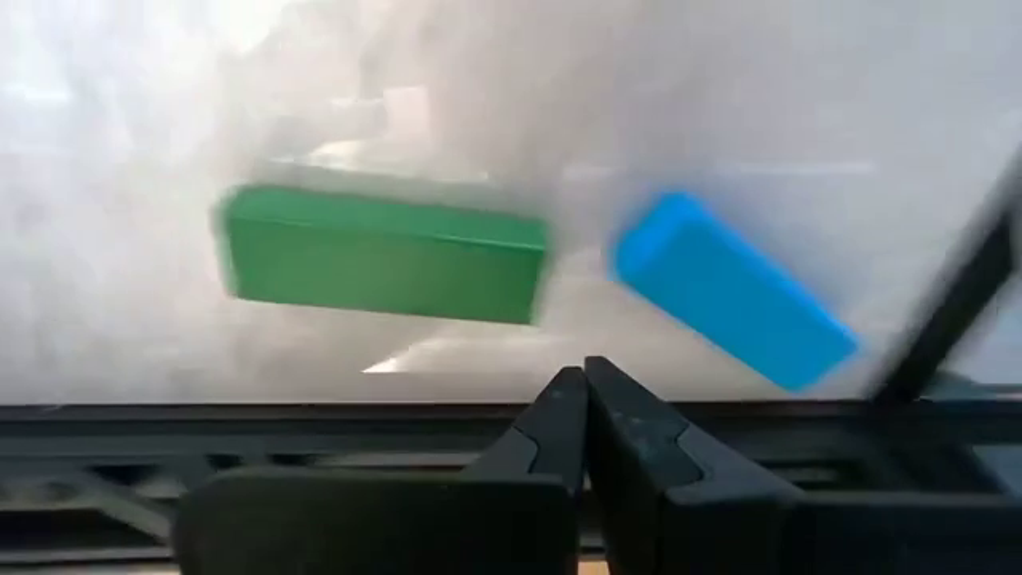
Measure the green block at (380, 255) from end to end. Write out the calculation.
Actual size: about 6.9 cm
Edges: (226, 238), (538, 273)
Apparent size = sqrt((538 - 226)^2 + (273 - 238)^2) = 314 px
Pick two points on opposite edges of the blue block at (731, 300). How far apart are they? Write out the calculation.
Actual size: about 2.5 cm
Edges: (704, 335), (766, 258)
Apparent size = sqrt((766 - 704)^2 + (335 - 258)^2) = 99 px
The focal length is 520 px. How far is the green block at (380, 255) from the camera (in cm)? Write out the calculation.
Distance from the camera = focal length * actual size / apparent size = 520 * 6.9 / 314 = 11.4 cm
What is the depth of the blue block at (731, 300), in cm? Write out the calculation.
Distance from the camera = focal length * actual size / apparent size = 520 * 2.5 / 99 = 13.1 cm
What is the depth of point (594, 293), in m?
0.145
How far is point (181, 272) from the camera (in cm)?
13.3
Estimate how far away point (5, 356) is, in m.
0.148
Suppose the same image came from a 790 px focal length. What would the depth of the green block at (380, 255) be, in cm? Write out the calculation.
Distance from the camera = focal length * actual size / apparent size = 790 * 6.9 / 314 = 17.4 cm
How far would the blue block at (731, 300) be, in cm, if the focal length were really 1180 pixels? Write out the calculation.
Distance from the camera = focal length * actual size / apparent size = 1180 * 2.5 / 99 = 29.8 cm
